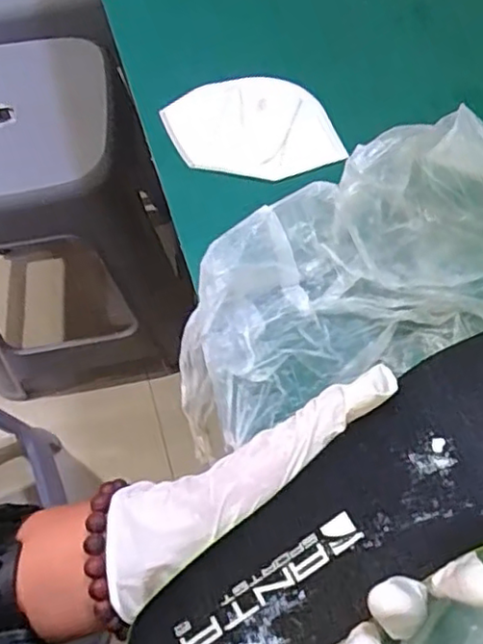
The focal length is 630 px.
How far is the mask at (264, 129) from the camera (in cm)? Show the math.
Edge pixels: (164, 129), (335, 129)
Physical span ≈ 13.2 cm
Apparent span = 335 - 164 = 171 px
Distance = focal length * physical span / apparent span = 630 * 13.2 / 171 = 48.6 cm
